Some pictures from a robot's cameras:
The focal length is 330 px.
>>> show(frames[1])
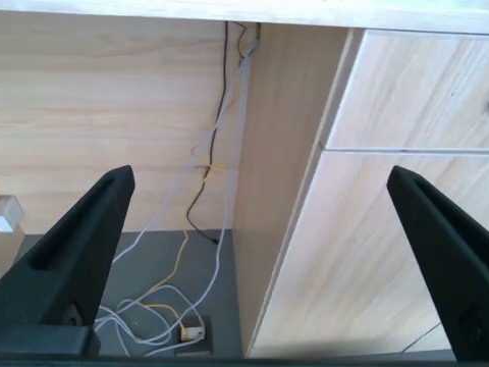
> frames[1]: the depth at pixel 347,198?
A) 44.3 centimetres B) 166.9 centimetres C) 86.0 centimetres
A) 44.3 centimetres
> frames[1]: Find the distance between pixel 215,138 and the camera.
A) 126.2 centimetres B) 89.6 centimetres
B) 89.6 centimetres
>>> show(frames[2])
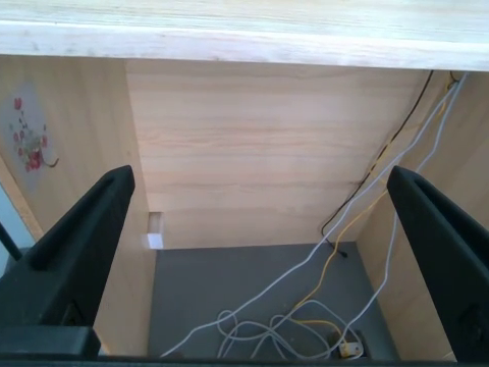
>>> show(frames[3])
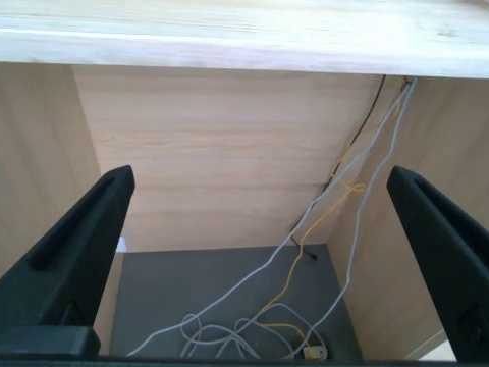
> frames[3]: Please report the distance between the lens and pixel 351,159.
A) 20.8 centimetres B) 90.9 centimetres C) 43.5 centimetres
B) 90.9 centimetres
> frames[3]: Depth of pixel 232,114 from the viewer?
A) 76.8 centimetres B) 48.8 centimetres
A) 76.8 centimetres
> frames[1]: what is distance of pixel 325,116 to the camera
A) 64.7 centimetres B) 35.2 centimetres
B) 35.2 centimetres
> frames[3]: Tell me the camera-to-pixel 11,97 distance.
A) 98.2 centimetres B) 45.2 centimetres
B) 45.2 centimetres
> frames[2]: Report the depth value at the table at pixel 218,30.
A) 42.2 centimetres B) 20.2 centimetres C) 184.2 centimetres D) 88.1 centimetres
B) 20.2 centimetres
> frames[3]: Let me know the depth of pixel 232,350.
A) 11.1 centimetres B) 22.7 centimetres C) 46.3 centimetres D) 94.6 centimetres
D) 94.6 centimetres
